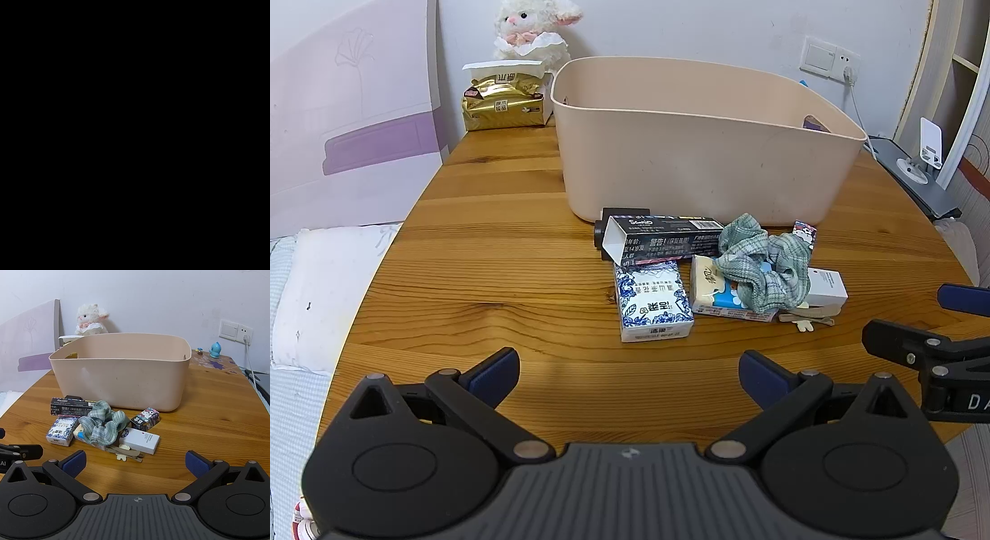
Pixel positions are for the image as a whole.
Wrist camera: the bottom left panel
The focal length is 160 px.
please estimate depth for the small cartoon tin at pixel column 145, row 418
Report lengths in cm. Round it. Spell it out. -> twenty-seven centimetres
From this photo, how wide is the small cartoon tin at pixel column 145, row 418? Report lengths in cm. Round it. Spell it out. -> three centimetres
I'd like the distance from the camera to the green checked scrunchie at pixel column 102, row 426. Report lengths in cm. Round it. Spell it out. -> twenty-four centimetres
